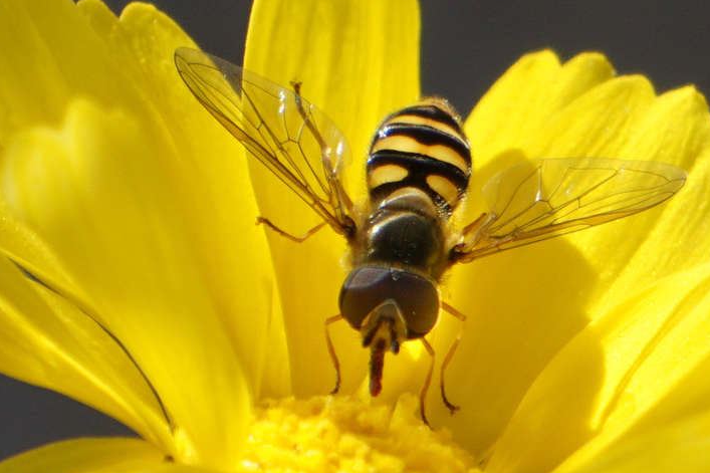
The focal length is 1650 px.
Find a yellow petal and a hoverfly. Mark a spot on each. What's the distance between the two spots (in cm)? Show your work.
Yellow petal: at (351, 87), depth ~ 5.3 cm
Hoverfly: at (413, 200), depth ~ 5.1 cm
Offset across the image ~ 0.4 cm
Depth offset = 5.3 - 5.1 = 0.2 cm
Straight-line distance = sqrt(offset across the image**2 + depth offset**2) = sqrt(0.4**2 + 0.2**2) = 0.4 cm
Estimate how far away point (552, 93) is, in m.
0.053
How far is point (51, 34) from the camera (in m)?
0.045
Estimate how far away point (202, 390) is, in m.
0.038
